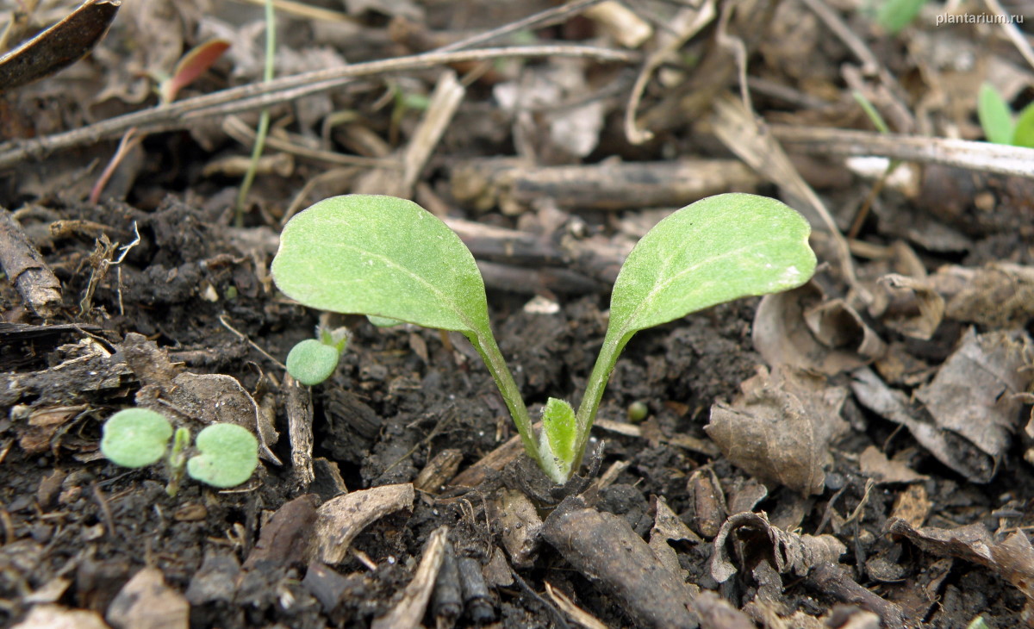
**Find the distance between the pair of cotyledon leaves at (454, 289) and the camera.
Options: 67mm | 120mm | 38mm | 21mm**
67mm

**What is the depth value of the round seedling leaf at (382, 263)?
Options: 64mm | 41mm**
64mm

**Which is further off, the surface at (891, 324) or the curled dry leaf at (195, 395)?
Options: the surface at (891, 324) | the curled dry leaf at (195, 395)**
the surface at (891, 324)

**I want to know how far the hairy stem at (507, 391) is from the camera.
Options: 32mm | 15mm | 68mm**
68mm

